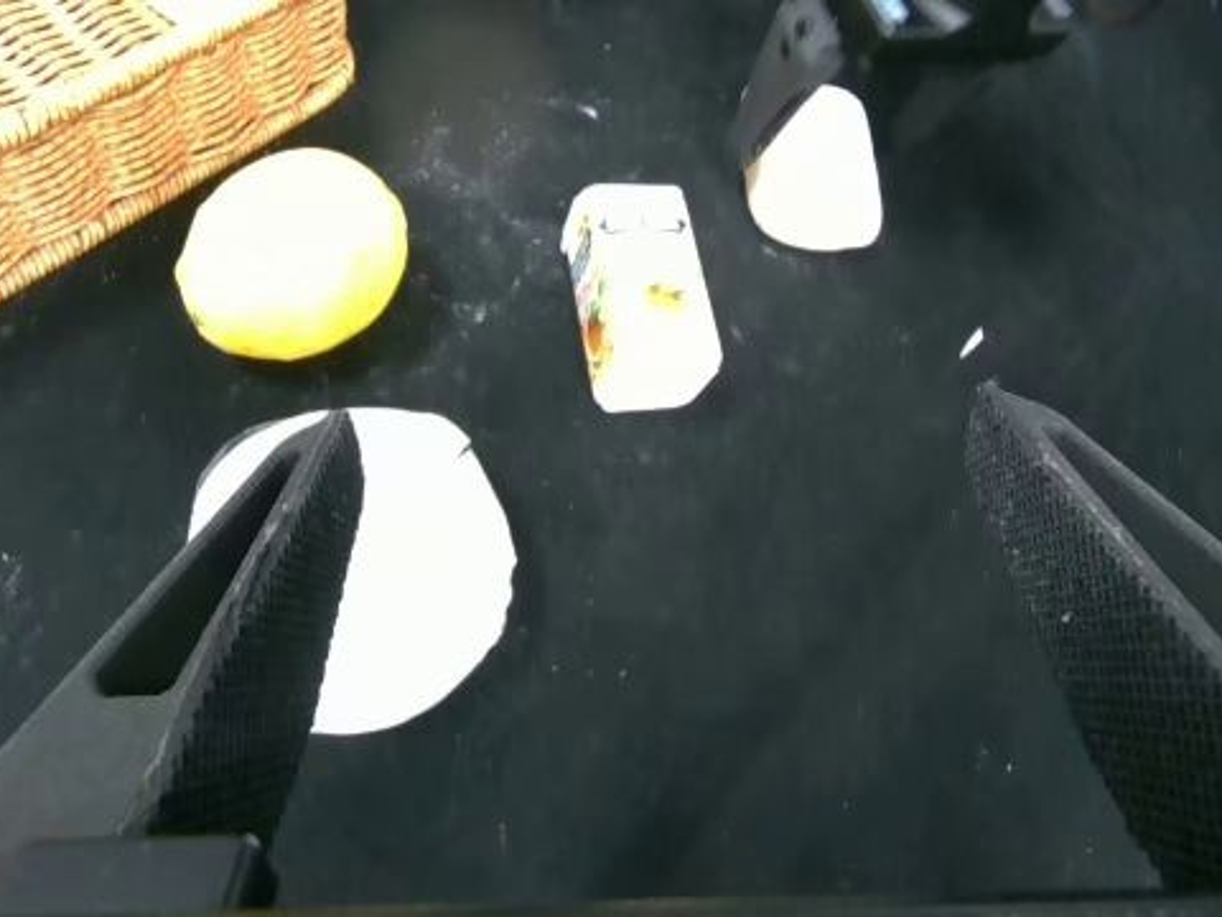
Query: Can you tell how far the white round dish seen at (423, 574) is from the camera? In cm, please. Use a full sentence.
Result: The white round dish seen at (423, 574) has a depth from the camera of 26.4 centimeters.
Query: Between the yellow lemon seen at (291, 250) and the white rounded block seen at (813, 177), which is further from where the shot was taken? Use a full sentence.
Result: Of the white rounded block seen at (813, 177) and the yellow lemon seen at (291, 250), the one with the larger depth is the white rounded block.
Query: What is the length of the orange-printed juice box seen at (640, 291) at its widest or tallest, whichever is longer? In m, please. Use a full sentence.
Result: The longest side of the orange-printed juice box seen at (640, 291) is approximately 0.089 meters.
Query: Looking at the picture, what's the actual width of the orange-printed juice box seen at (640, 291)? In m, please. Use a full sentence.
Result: The orange-printed juice box seen at (640, 291) is approximately 0.051 meters in width.
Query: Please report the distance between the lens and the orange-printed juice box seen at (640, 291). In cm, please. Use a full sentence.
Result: Seen from the camera, the orange-printed juice box seen at (640, 291) lies at a depth of 30.5 centimeters.
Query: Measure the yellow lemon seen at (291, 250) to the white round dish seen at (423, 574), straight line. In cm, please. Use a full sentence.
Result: The estimated distance from the white round dish seen at (423, 574) to the yellow lemon seen at (291, 250) is 11.3 centimeters.
